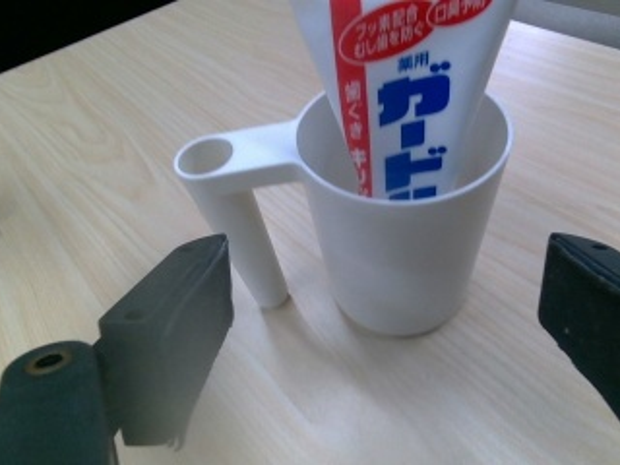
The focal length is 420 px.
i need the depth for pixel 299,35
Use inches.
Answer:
Its depth is about 16.4 in.
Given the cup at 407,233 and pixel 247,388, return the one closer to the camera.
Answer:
The cup at 407,233, it seems.
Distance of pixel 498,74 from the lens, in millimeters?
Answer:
Its depth is about 323 mm.
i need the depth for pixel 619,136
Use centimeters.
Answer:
About 25.8 cm from the camera.
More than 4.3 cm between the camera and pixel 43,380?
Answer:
yep
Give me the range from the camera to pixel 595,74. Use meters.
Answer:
It's 0.302 m away.
